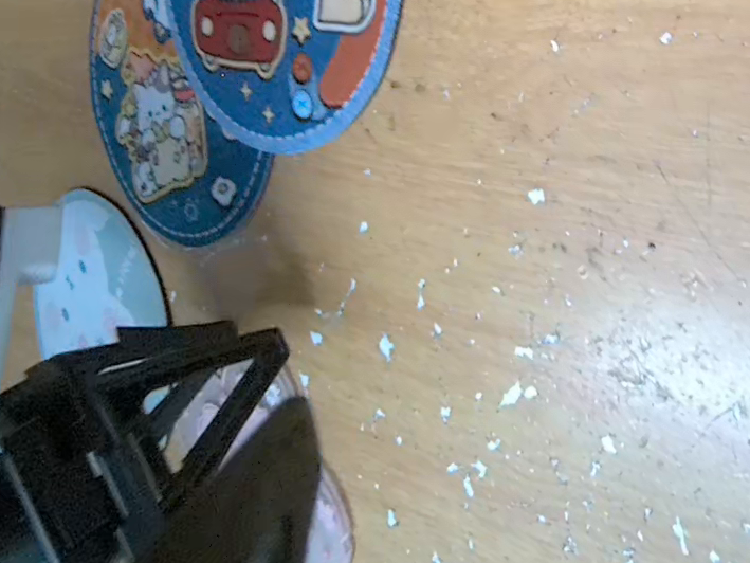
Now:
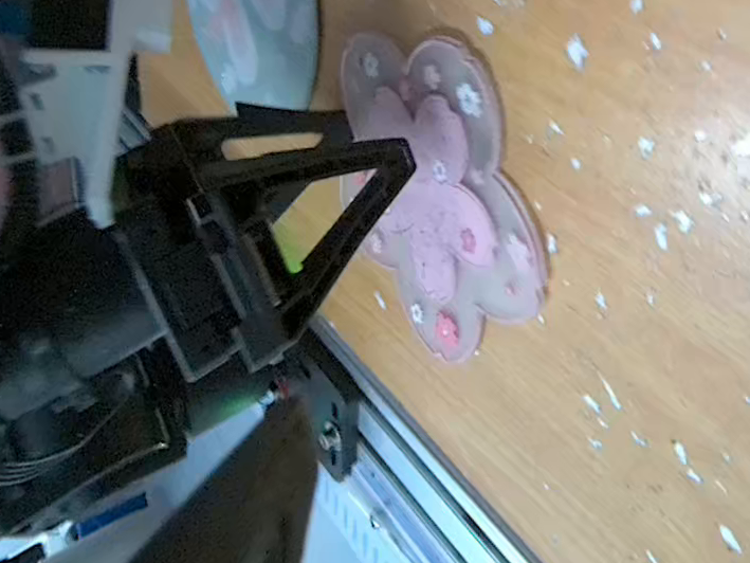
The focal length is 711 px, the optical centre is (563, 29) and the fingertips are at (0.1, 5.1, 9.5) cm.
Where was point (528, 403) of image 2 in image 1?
out of view
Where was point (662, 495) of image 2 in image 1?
out of view
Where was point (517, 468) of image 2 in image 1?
out of view
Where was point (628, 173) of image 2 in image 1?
[437, 438]
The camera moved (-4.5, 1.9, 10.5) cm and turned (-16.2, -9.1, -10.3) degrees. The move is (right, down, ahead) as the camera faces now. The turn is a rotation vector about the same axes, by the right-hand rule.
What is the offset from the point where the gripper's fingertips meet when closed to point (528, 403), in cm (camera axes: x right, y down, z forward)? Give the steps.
Same point in image 1: out of view, so can't triangulate
Estimated depth ≈ 30.5 cm
Right of the camera ≈ -1.5 cm
Down from the camera ≈ 15.0 cm
Offset = (right, down, depth) - fingertips = (-1.5, 15.0, 30.5) - (0.1, 5.1, 9.5) = (-1.6, 9.9, 21.0) cm
Between the fingers? no
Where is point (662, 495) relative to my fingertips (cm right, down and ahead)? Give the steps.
Same point in image 1: out of view, so can't triangulate
Estimated depth ≈ 26.1 cm
Right of the camera ≈ 3.6 cm
Down from the camera ≈ 15.9 cm
Offset = (right, down, depth) - fingertips = (3.6, 15.9, 26.1) - (0.1, 5.1, 9.5) = (3.5, 10.8, 16.6) cm
Between the fingers? no
